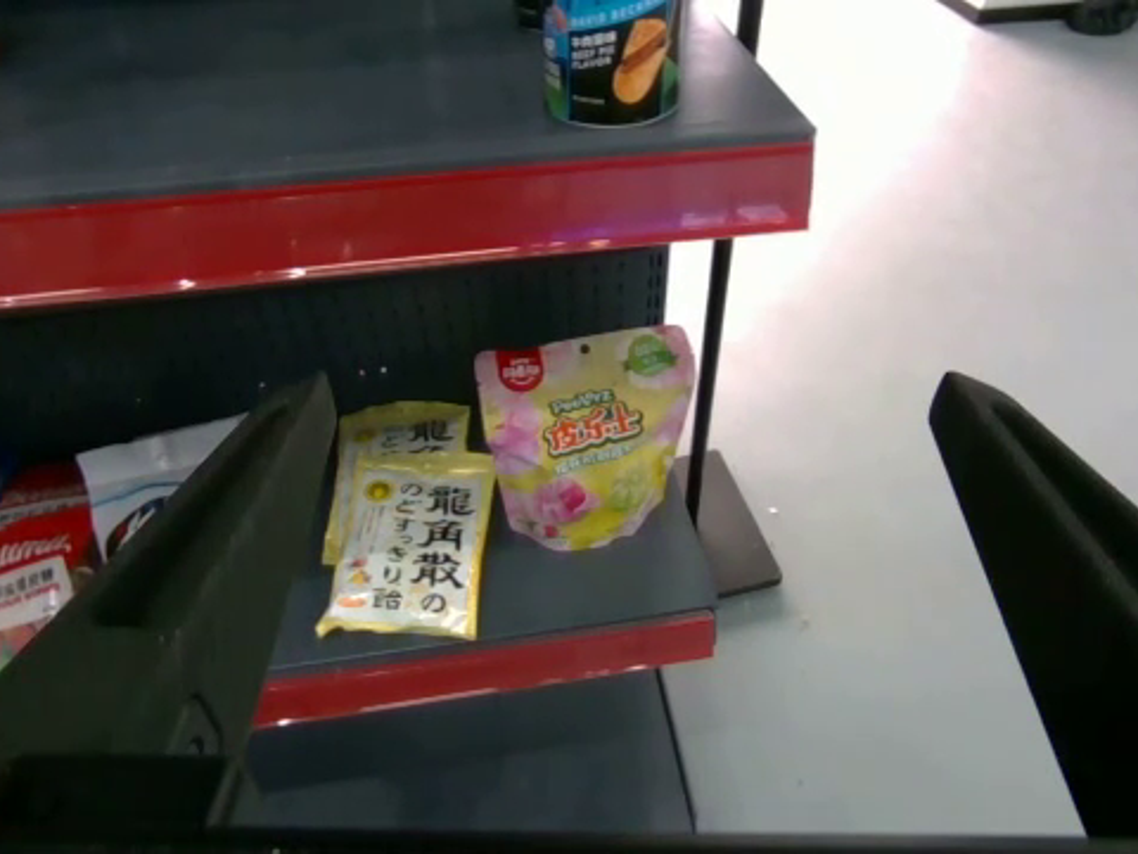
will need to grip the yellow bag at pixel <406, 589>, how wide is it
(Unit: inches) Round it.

5 inches

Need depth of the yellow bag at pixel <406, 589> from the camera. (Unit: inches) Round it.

26 inches

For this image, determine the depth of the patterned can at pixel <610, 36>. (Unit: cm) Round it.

34 centimetres

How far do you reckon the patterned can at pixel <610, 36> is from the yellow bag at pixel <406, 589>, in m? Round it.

0.48 metres

